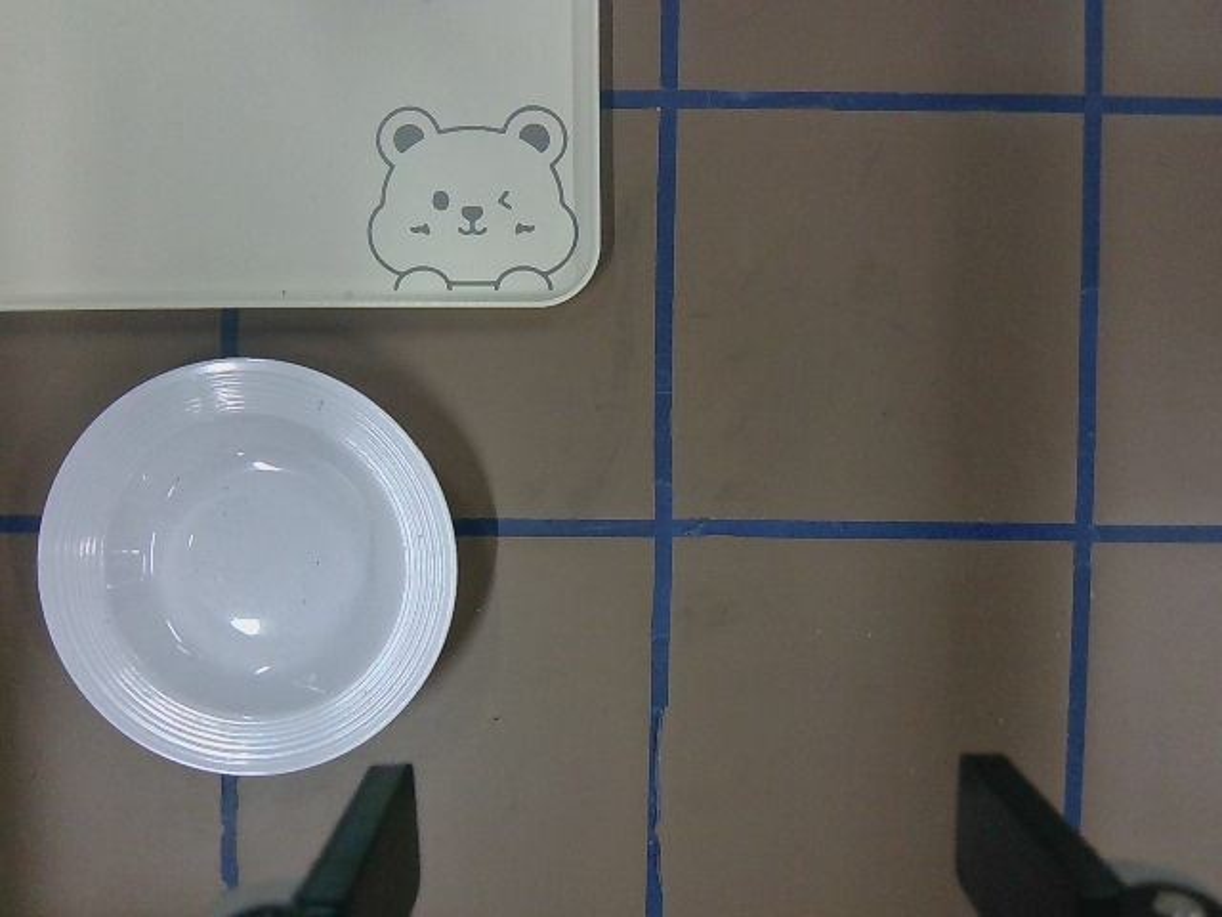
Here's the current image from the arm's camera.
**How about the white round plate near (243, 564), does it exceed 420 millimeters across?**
nope

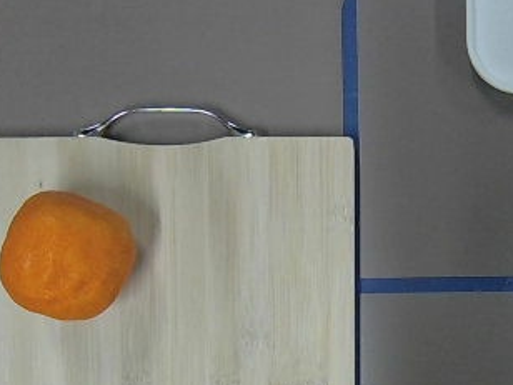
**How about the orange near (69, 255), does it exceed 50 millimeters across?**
yep

